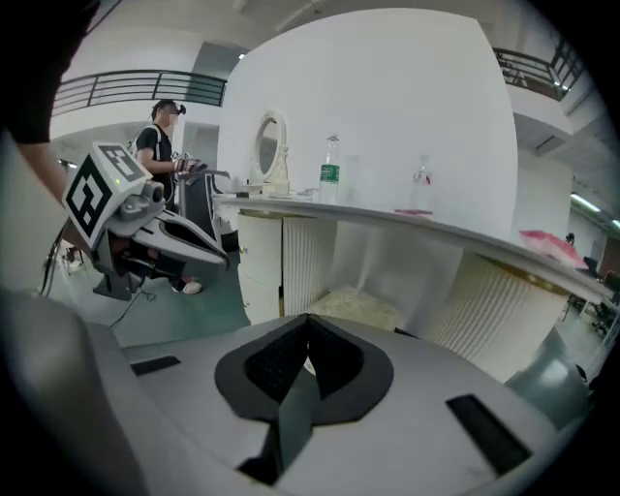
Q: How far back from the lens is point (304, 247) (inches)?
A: 16.5 in
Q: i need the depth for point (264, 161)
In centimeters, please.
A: 130.1 cm
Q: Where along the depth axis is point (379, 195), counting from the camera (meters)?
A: 0.657 m
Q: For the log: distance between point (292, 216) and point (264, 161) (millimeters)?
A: 1259 mm
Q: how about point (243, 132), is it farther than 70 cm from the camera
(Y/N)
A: Y
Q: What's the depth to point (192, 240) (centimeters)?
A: 16.2 cm
